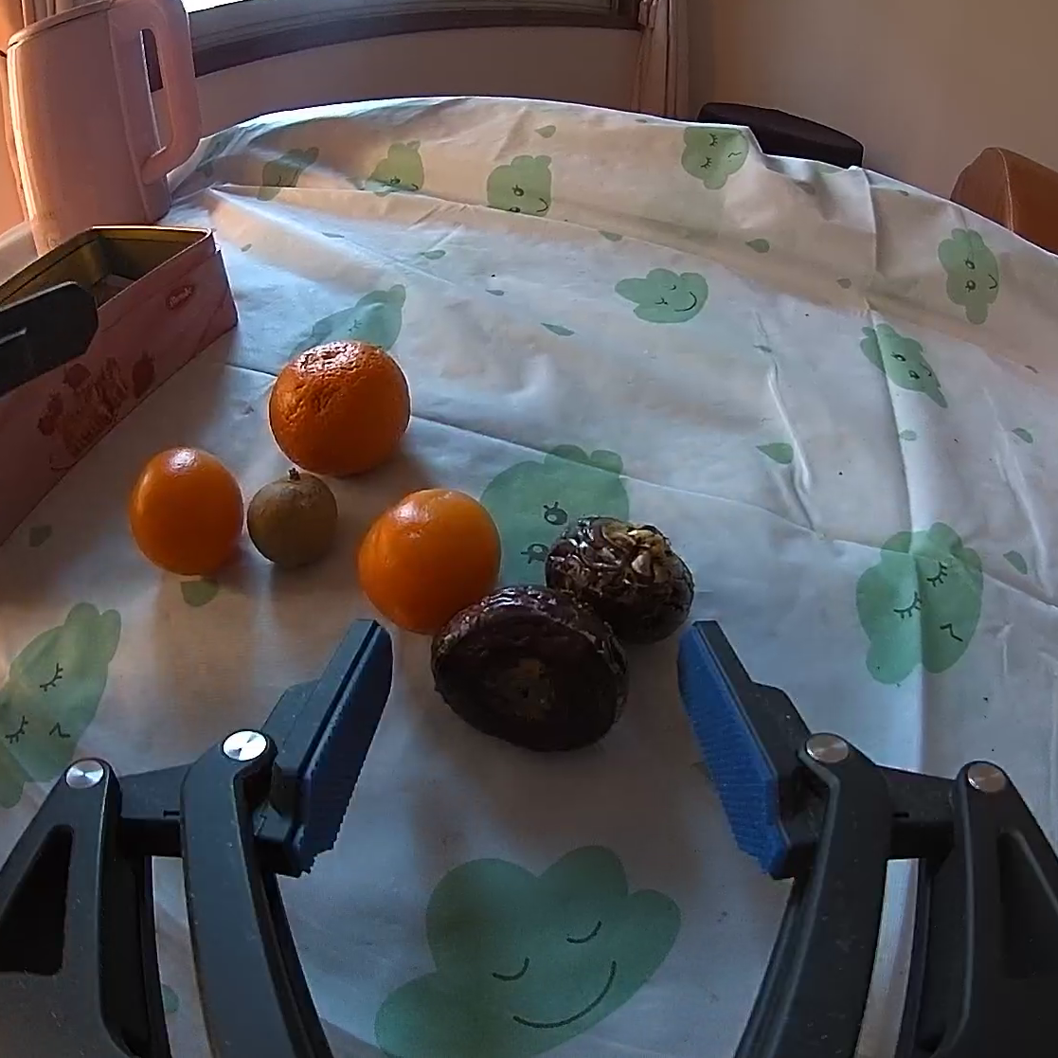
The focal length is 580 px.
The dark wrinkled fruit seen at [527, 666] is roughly 1.6 inches across.
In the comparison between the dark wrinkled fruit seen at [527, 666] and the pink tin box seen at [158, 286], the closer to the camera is the dark wrinkled fruit.
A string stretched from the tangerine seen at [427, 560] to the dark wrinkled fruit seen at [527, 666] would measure 1.3 inches.
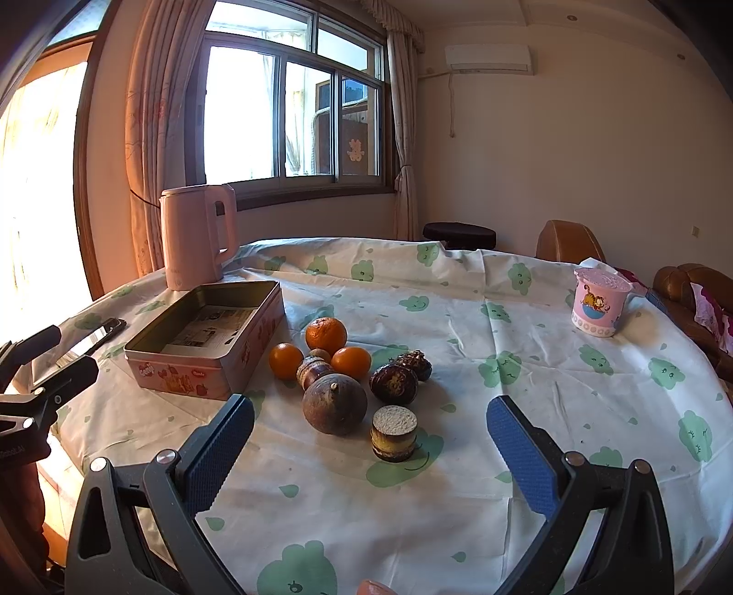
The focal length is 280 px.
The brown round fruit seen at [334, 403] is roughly 1.8 inches across.
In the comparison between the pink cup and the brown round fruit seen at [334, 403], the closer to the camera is the brown round fruit.
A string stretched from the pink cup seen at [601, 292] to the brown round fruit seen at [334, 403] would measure 15.1 inches.
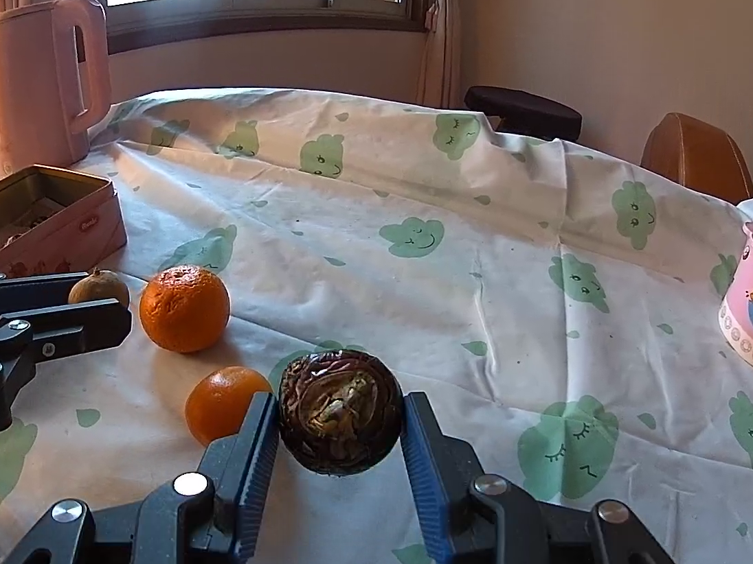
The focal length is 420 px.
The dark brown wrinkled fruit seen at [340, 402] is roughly 1.3 inches across.
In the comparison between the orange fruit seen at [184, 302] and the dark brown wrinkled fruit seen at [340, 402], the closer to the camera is the dark brown wrinkled fruit.
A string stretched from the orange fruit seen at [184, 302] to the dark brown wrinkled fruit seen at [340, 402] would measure 4.2 inches.
